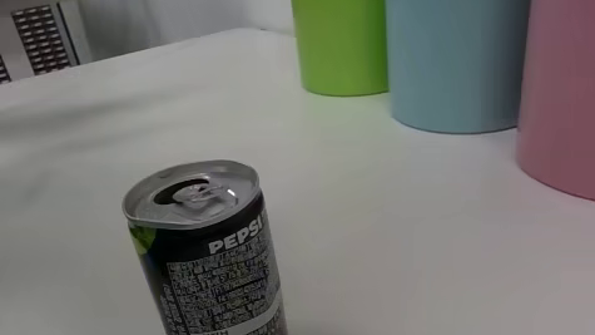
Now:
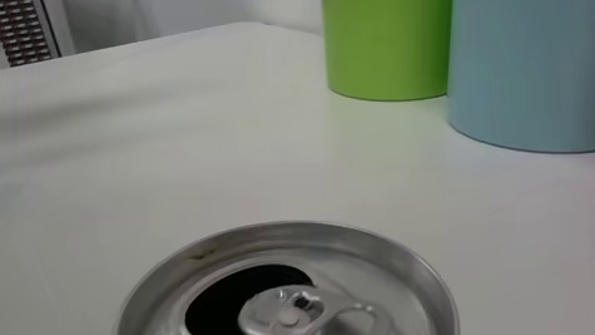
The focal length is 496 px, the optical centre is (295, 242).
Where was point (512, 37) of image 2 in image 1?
[425, 43]
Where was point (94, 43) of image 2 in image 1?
[109, 47]
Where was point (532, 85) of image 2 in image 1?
[443, 81]
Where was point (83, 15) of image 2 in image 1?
[98, 22]
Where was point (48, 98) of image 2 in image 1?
[70, 100]
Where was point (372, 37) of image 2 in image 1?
[332, 43]
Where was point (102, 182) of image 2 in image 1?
[114, 165]
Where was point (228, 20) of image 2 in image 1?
[229, 26]
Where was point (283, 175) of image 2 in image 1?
[253, 155]
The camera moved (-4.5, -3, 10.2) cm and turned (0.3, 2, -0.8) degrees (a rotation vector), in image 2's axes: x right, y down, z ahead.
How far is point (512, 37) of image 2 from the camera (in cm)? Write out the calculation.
In image 1: (425, 43)
Lens distortion: small
Without the rotation = (425, 43) rotated by (-0.3, -2, 0.8) degrees = (409, 49)
Shift in x = 409 − 512 = -103 px
Pixels from centre = 409 − 295 = 114 px
Depth = (focal length × move right − pixels from centre × move ahead) ÷ shift = (496 × (-4.5) − 114 × 10.2) ÷ (-103) = (-2232 − 1162.8) ÷ (-103) = -3394.8 ÷ (-103) = 33.0 cm
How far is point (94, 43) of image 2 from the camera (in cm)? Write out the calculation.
In image 1: (109, 47)
Lens distortion: small
Without the rotation = (109, 47) rotated by (-0.3, -2, 0.8) degrees = (92, 45)
Shift in x = 92 − 94 = -2 px, too small to triangulate
Depth ≈ 221.5 cm
